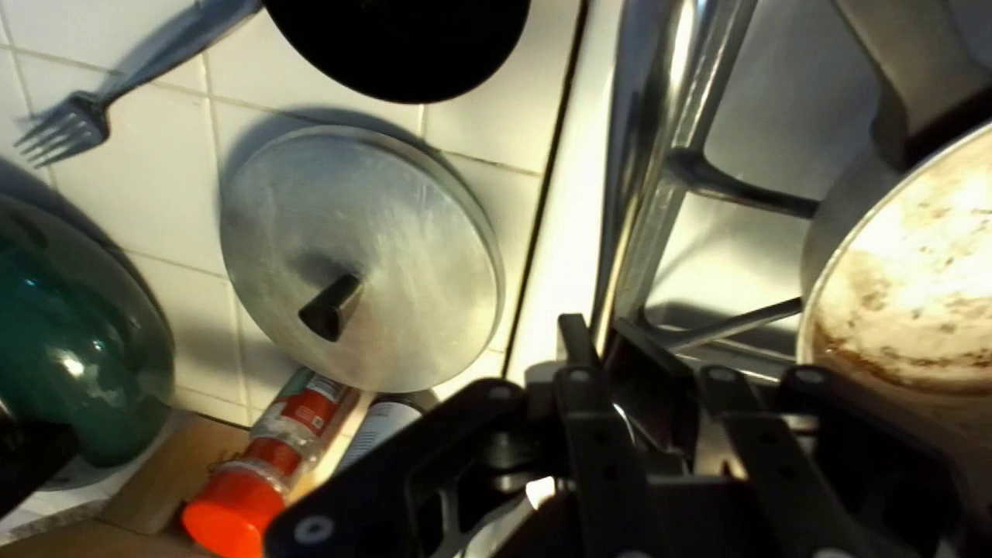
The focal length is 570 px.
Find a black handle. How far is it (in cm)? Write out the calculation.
Position in the image: (325, 315)
Endpoints: (321, 291), (349, 318)
Apparent span = √((349 - 321)² + (318 - 291)²) = 39 px
Actual span ≈ 1.9 cm
Depth = focal length · actual span / apparent span = 570 · 1.9 / 39 = 27.8 cm
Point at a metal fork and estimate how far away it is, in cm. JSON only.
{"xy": [70, 130], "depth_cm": 30.4}
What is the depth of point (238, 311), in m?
0.356
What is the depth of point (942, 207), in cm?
21.3
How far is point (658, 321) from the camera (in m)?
0.313
